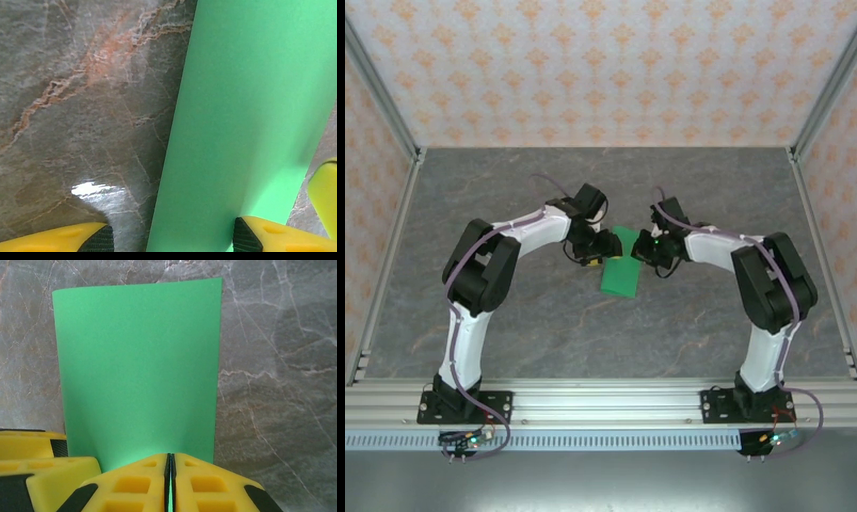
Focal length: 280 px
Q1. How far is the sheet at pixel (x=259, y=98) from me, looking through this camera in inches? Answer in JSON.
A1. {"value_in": 3.1}

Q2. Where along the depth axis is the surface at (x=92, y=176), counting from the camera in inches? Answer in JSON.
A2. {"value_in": 3.2}

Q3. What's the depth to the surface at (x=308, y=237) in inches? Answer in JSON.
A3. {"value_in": 2.9}

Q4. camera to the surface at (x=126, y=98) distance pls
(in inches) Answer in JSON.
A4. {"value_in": 3.0}

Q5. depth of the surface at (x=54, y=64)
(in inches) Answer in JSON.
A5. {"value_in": 2.5}

